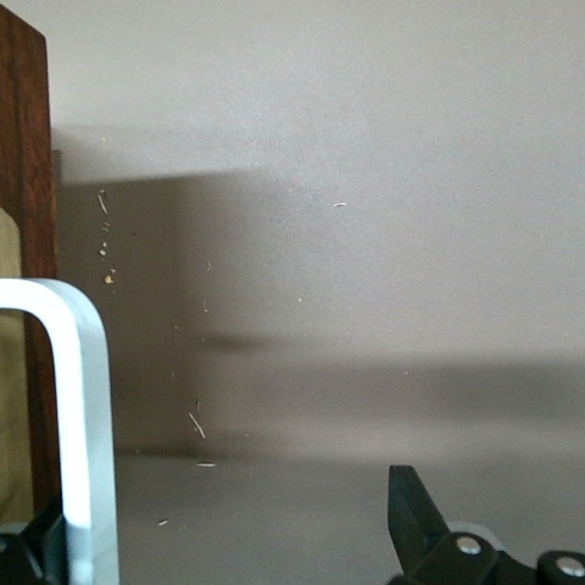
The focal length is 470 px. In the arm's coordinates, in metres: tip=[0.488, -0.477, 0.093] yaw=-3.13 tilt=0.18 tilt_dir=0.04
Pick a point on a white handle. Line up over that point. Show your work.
White handle: at (70, 316)
Spot straight below the gripper: (295, 392)
Error right in the image ≈ -0.029 m
Error up in the image ≈ 0.063 m
Image right, in the arm's axes = (cos(yaw), sin(yaw)) = (cos(-3.13), sin(-3.13)) = (-1.000, -0.012)
Image up, in the arm's axes = (-sin(yaw), cos(yaw)) = (0.012, -1.000)
Move = error right × image right + error up × image up = -0.029 × (-1.000, -0.012) + 0.063 × (0.012, -1.000) = (0.030, -0.063) m
Target = tip + move = (0.488, -0.477) + (0.030, -0.063) = (0.518, -0.540) m
Distance to move = √(0.030² + (-0.063)²) = 0.070 m
Lined up before moving (within 0.02 m)? 0.070 ≥ 0.02, so no
